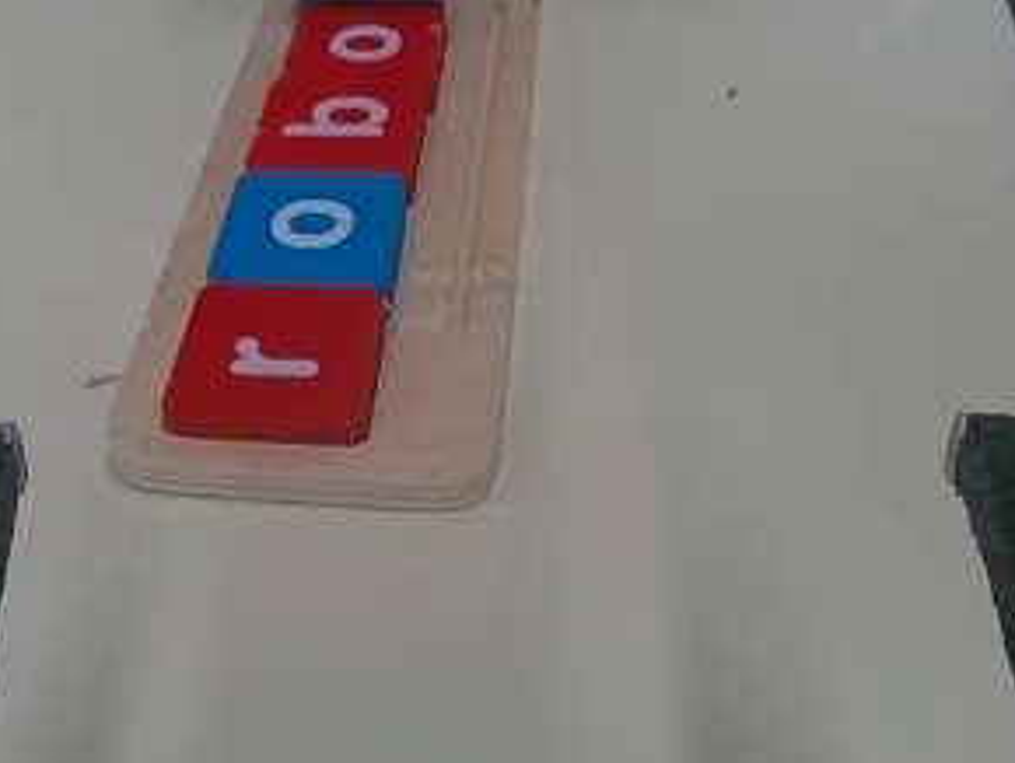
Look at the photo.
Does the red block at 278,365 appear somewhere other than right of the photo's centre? Yes.
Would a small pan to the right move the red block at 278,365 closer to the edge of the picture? Yes.
